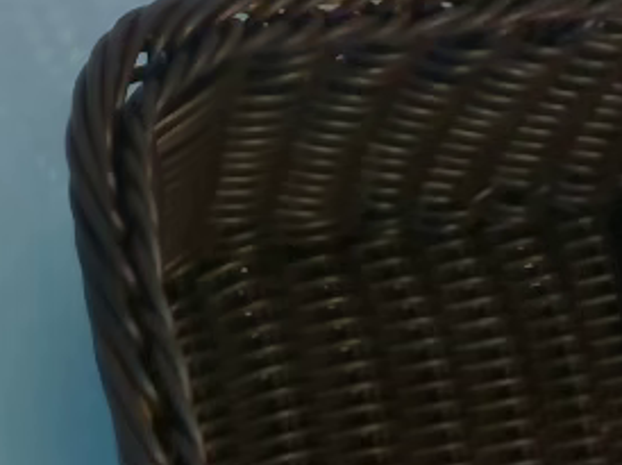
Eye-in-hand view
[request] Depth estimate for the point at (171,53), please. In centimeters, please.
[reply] 20.8cm from the camera.
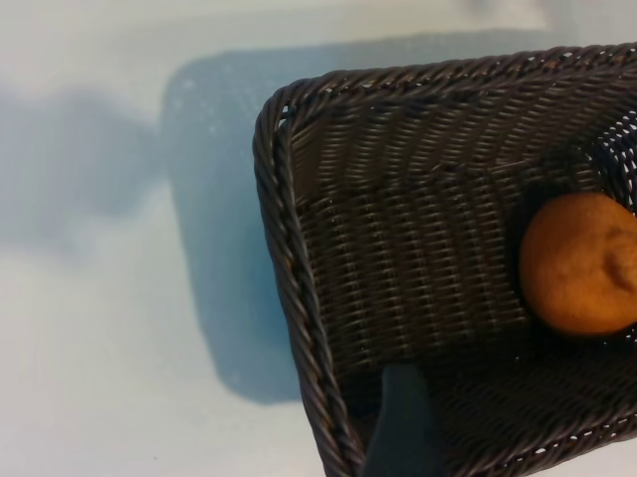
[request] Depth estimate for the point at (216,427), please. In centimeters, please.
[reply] 25.3cm from the camera.
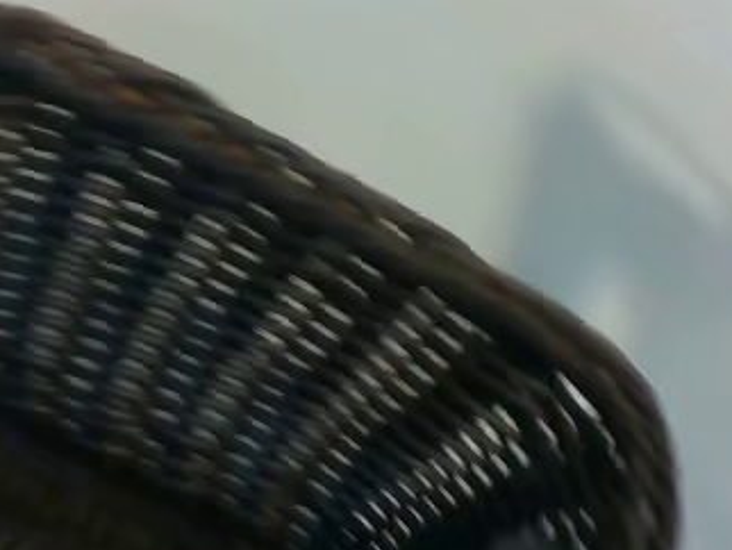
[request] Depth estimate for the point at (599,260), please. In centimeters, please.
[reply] 32.4cm from the camera.
